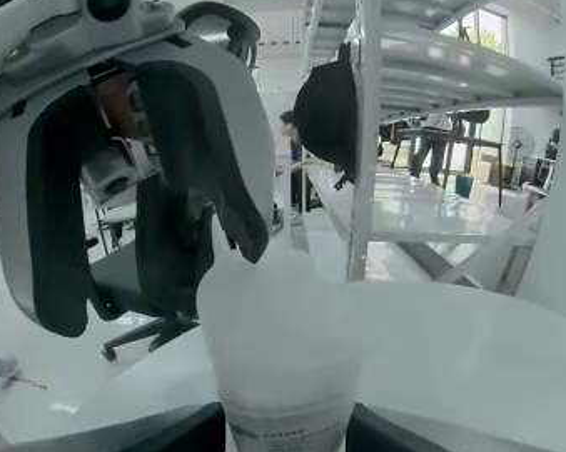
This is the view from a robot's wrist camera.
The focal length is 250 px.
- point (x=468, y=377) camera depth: 130 millimetres
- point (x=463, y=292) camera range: 221 millimetres
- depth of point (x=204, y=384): 132 millimetres
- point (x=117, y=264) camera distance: 792 millimetres
